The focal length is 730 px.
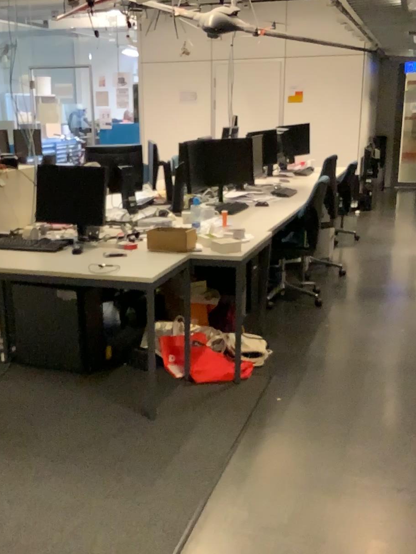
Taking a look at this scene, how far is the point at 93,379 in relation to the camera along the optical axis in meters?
4.10

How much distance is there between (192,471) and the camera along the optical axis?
3068mm

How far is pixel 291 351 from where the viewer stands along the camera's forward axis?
4587mm

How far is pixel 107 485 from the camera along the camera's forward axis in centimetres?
294

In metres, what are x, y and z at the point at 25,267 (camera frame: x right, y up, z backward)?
(-0.93, 0.05, -3.71)

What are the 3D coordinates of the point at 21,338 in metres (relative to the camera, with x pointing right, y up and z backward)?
(-1.11, -0.36, -4.30)

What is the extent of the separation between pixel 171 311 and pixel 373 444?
137 centimetres

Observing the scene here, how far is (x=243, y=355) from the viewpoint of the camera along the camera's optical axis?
4.17 metres

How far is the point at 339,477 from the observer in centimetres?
301

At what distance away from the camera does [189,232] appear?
4238mm

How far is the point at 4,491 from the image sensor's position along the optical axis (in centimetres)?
286

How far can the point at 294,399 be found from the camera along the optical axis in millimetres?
3852

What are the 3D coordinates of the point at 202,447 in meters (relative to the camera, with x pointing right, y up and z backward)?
(-0.02, -0.78, -3.29)
